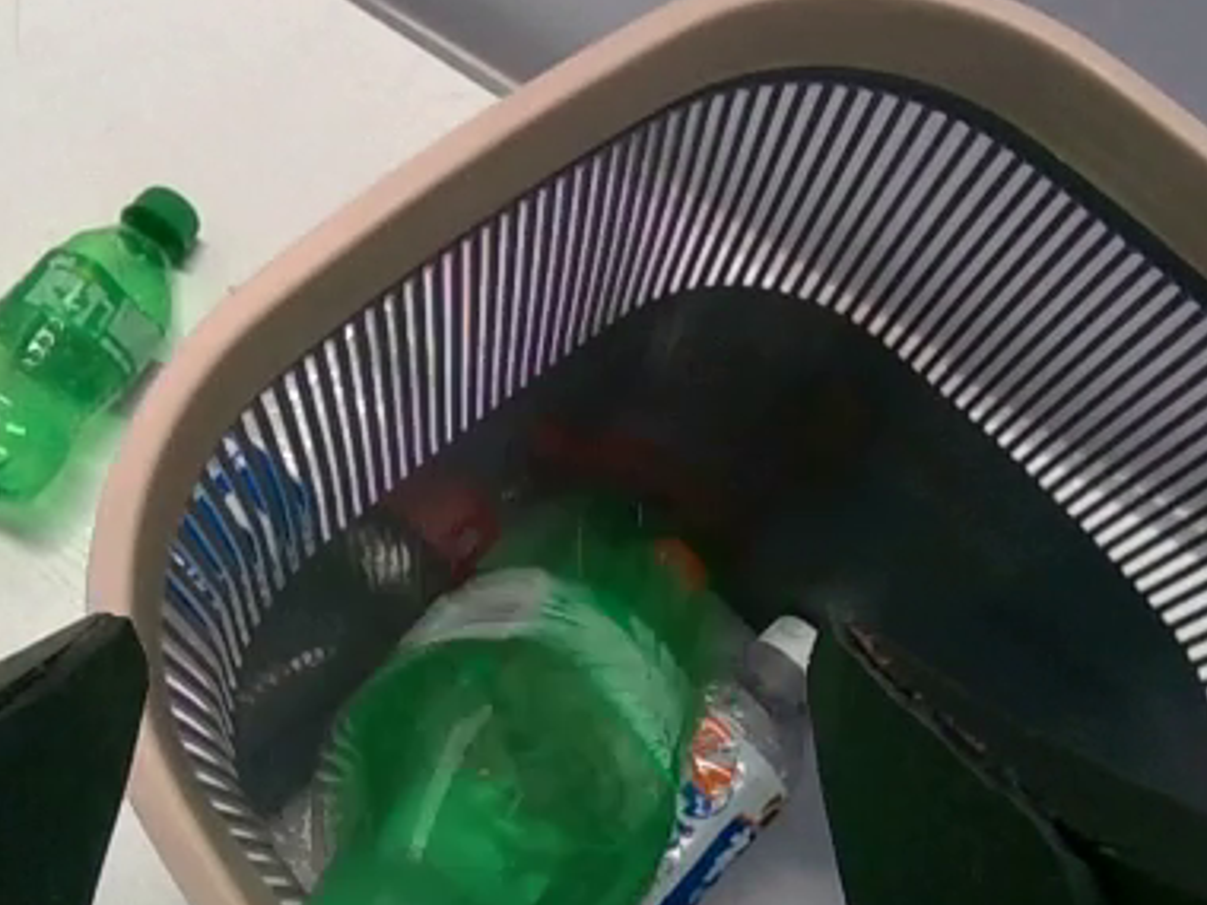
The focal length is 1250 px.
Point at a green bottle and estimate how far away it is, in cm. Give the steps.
Pixel: (71, 338)
Opposite edges: (8, 293), (124, 392)
Apparent size = sqrt((124 - 8)^2 + (392 - 293)^2) = 153 px
Actual size ≈ 5.9 cm
Distance from the camera = focal length * actual size / apparent size = 1250 * 5.9 / 153 = 48.2 cm
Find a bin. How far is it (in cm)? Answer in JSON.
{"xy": [1202, 503], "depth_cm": 31.0}
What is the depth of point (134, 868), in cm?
47.3
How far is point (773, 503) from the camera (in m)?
0.433
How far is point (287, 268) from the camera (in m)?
0.228
